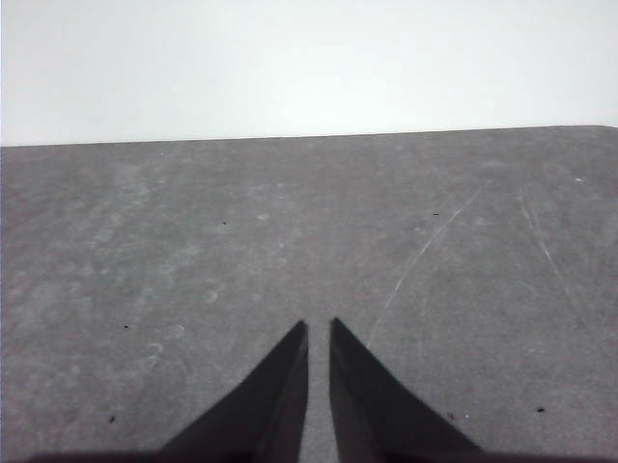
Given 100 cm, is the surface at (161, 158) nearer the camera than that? Yep.
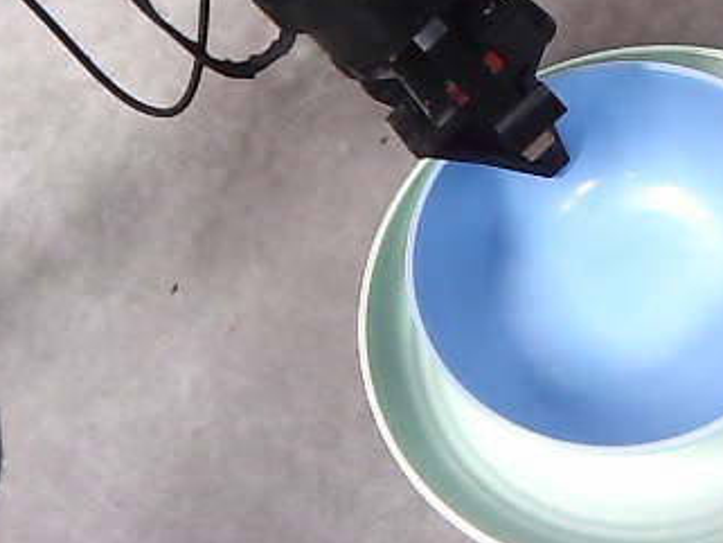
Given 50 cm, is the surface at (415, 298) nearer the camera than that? Yep.
